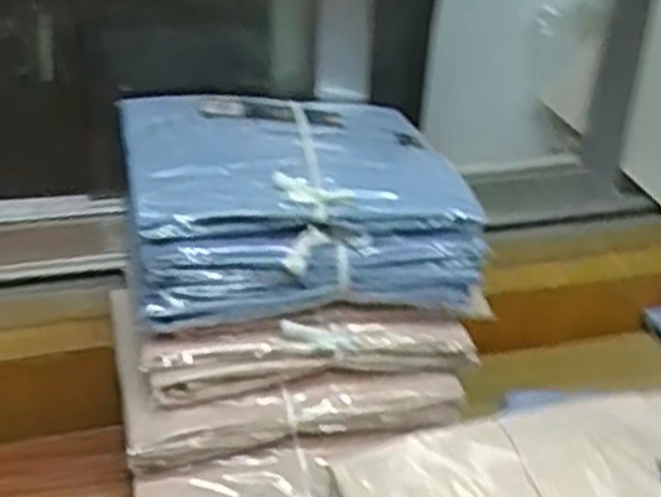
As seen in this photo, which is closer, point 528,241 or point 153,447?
point 153,447

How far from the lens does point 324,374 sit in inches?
27.79

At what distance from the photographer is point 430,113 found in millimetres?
914

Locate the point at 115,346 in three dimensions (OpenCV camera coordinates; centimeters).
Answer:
(-19.1, 8.7, 81.3)

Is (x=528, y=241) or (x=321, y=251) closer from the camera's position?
(x=321, y=251)

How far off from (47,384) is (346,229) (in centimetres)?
32.4

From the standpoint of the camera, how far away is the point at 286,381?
702mm

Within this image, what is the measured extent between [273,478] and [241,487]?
1.06 inches

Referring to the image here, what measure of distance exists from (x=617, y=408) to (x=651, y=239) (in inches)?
22.77

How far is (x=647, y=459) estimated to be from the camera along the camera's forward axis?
1.503 feet

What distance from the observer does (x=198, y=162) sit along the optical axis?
0.720m

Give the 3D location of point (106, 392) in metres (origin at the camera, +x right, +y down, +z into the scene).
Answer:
(-0.200, 0.128, 0.817)

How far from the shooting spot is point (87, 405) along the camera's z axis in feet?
2.672

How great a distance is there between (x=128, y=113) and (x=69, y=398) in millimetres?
258

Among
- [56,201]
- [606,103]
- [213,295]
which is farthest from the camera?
[606,103]

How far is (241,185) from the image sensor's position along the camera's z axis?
26.55 inches

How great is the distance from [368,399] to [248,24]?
522 millimetres

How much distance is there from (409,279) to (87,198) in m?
0.313

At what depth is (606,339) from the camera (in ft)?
3.139

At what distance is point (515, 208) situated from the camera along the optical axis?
3.174 ft

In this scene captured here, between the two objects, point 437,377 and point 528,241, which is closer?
point 437,377

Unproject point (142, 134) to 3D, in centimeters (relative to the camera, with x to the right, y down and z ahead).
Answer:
(-15.6, -9.5, 75.5)

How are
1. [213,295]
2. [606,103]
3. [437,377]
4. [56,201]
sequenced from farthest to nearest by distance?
[606,103] → [56,201] → [437,377] → [213,295]
